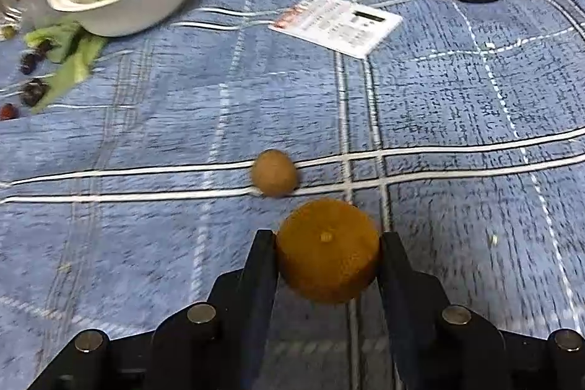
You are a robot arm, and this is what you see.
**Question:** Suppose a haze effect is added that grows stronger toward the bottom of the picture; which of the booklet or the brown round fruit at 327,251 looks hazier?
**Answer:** The brown round fruit

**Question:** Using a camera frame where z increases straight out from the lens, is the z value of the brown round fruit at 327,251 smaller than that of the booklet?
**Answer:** Yes

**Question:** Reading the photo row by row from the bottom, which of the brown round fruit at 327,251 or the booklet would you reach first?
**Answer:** The brown round fruit

